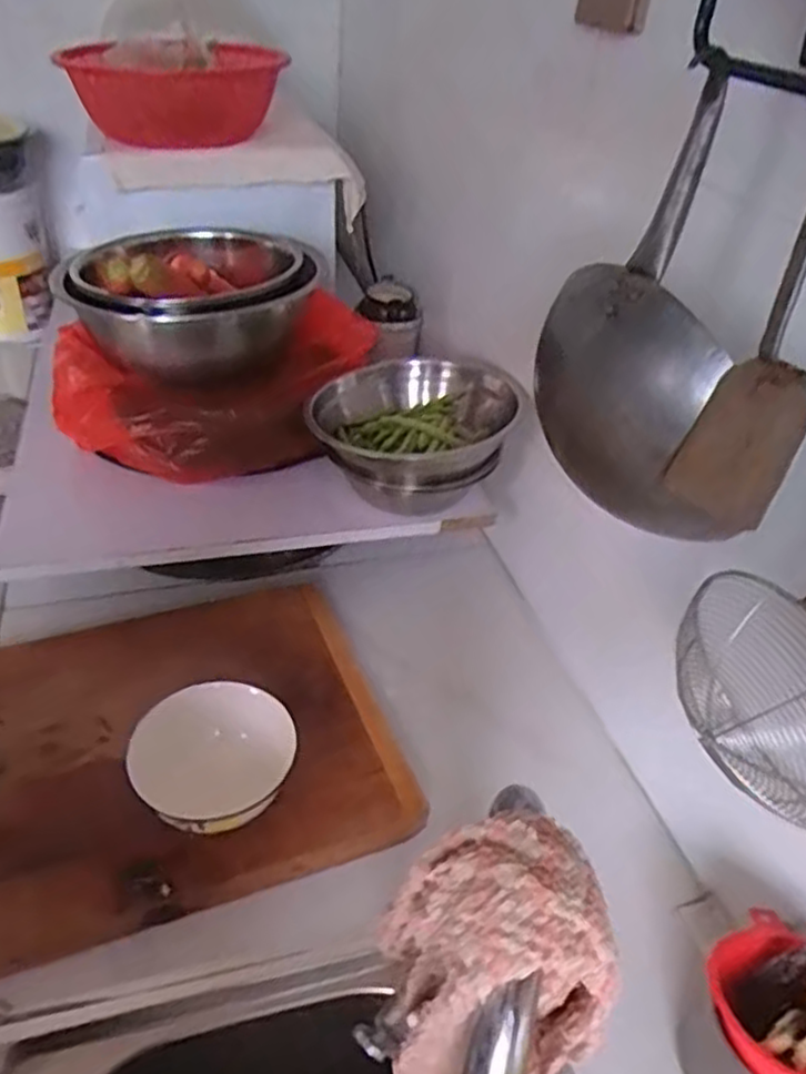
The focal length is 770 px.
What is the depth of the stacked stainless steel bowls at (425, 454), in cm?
85.6
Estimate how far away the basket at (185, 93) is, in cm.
94.2
